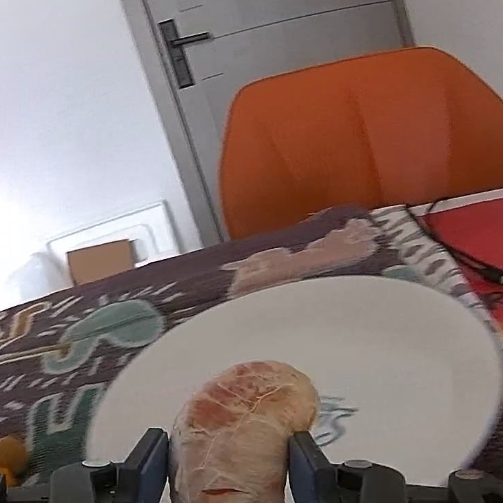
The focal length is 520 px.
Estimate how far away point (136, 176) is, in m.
1.709
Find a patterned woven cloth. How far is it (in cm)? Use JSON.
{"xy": [31, 371], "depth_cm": 42.6}
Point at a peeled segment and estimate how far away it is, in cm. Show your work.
Pixel: (230, 435)
Edge pixels: (170, 458), (285, 475)
Span in the image = √((285 - 170)² + (475 - 458)²) = 116 px
True span ≈ 2.8 cm
Distance from the camera = focal length × true span / span in the image = 520 × 2.8 / 116 = 12.6 cm
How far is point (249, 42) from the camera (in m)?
1.502
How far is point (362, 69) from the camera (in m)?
0.742
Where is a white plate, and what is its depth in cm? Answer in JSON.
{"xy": [406, 373], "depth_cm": 26.3}
